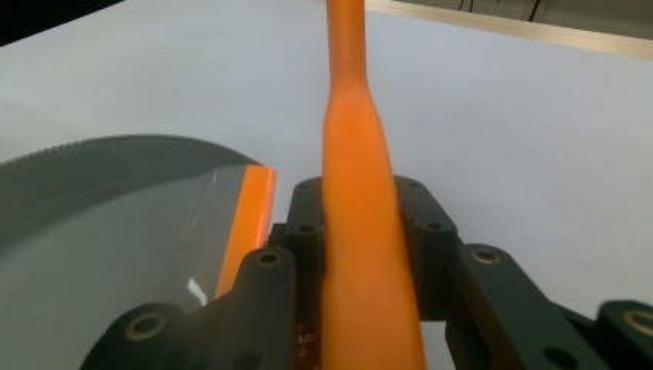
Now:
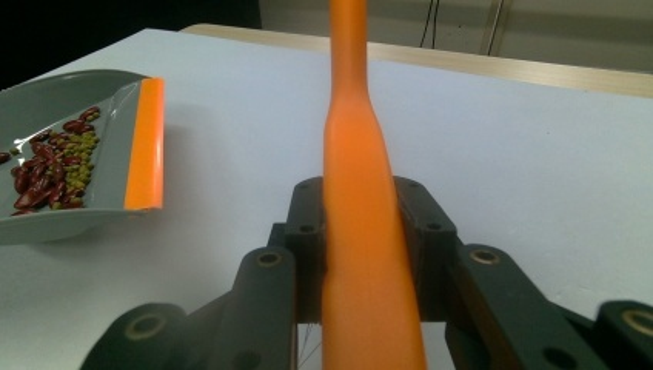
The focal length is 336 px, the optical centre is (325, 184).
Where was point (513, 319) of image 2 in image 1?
on the gripper
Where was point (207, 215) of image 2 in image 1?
[285, 188]
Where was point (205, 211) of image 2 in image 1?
[283, 184]
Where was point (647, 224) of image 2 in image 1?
out of view
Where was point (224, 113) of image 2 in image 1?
[285, 73]
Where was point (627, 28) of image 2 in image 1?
out of view
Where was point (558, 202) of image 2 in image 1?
out of view
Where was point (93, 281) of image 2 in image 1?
[162, 257]
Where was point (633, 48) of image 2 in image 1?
out of view
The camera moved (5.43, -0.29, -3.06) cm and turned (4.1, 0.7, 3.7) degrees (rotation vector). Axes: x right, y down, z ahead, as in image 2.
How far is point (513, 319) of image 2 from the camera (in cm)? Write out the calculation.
Match in image 1: it moves with the camera, so can't triangulate
Depth ≈ 5.2 cm
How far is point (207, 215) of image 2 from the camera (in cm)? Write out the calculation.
Match in image 1: (285, 188)
Lens distortion: small
Without the rotation = (285, 188) rotated by (-4.1, -0.7, -3.7) degrees = (282, 215)
Parallax in x = 282 - 207 = 75 px
Pixels from centre = 282 - 325 = -43 px
Depth = (focal length × move right - pixels from centre × move ahead) / parallax = (336 × 5.43 - (-43) × (-3.06)) / 75 = (1824.48 - 131.58) / 75 = 1692.9 / 75 = 22.6 cm
